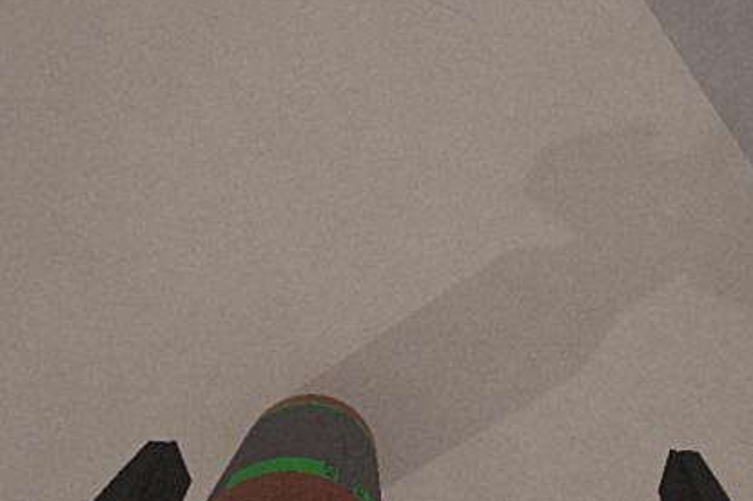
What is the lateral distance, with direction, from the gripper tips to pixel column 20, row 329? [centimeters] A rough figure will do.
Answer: left by 16
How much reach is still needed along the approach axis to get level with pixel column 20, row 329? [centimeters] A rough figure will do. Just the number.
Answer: 10
